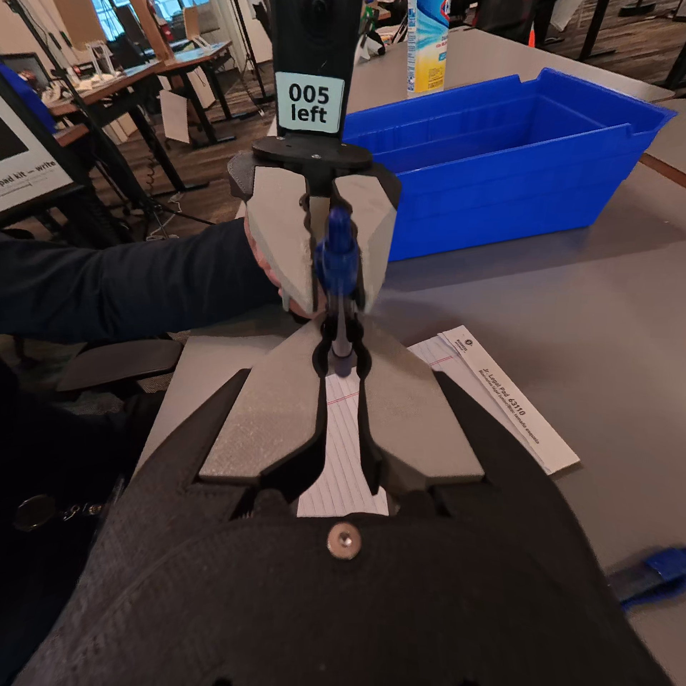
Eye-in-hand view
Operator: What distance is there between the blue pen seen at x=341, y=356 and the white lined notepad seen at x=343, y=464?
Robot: 0.107 metres
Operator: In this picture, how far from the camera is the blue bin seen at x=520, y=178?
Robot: 0.263 metres
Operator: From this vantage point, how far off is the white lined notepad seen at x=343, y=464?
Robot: 0.207 metres
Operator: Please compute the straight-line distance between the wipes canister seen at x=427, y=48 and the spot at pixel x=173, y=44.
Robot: 5.339 metres
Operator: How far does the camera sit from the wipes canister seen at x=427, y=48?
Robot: 0.615 metres
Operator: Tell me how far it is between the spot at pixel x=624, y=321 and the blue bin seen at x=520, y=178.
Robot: 0.152 metres
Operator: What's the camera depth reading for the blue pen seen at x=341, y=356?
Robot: 0.137 metres
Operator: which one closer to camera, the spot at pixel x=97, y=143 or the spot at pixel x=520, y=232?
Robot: the spot at pixel x=520, y=232
